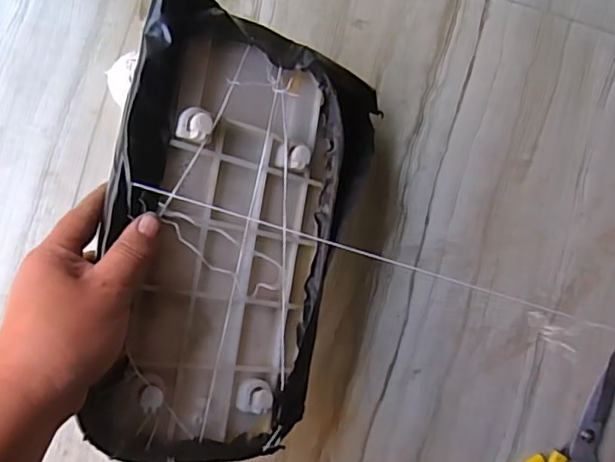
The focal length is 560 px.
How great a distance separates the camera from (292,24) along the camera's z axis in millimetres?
482

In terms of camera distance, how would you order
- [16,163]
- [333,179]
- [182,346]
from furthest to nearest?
[16,163] > [333,179] > [182,346]

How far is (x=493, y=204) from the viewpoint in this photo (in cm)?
48.5

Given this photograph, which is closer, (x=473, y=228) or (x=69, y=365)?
(x=69, y=365)

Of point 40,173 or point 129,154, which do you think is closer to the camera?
point 129,154

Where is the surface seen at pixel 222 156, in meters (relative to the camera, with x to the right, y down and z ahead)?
(-0.057, -0.049, 0.375)

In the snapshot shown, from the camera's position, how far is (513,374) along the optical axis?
0.482m

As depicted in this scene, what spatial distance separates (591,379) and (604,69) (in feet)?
0.891

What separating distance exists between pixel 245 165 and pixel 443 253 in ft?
0.651

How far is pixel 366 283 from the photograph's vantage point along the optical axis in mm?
476

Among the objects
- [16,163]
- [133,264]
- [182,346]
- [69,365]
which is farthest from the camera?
[16,163]

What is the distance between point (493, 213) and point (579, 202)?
77 mm

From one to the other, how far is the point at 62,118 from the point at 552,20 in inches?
17.03

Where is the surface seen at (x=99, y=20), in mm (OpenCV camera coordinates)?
(-176, -178, 478)

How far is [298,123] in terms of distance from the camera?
0.413 m

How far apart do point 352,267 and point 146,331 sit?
0.618 feet

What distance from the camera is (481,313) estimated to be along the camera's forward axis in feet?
1.569

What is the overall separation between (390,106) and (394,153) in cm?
4.0

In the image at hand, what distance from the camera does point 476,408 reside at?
0.480m

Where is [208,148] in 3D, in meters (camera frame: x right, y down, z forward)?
(-0.065, -0.054, 0.371)

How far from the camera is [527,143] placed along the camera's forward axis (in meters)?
0.487

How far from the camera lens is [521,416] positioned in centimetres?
48.3
